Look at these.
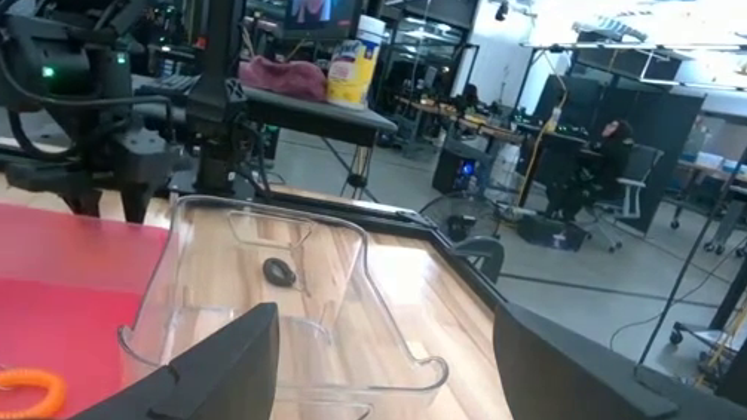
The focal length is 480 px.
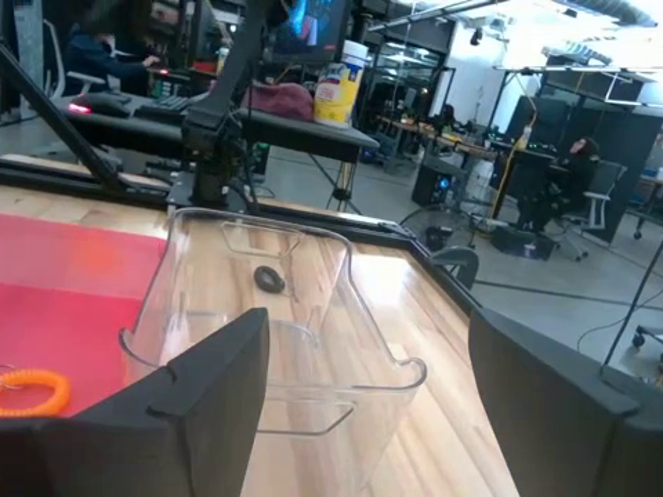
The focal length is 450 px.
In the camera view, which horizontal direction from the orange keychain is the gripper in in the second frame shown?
right
